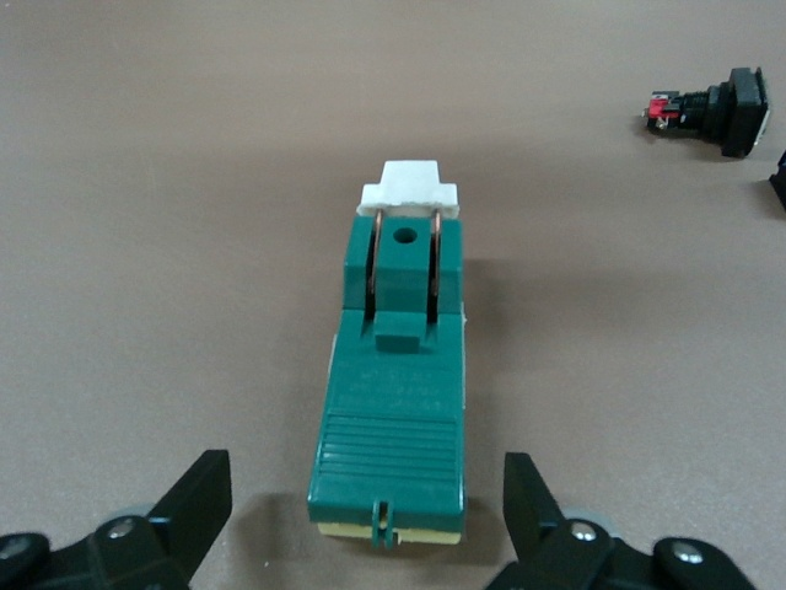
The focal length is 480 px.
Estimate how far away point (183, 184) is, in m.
0.28
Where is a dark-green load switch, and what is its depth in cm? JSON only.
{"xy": [388, 461], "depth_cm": 13.5}
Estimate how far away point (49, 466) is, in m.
0.17
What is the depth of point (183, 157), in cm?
29.8
